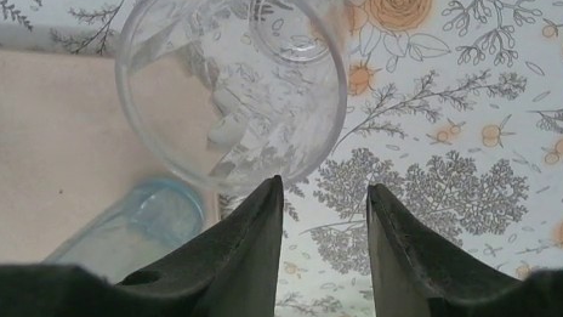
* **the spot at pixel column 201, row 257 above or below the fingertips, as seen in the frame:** below
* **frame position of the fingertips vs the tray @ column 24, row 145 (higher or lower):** lower
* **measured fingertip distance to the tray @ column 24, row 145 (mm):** 302
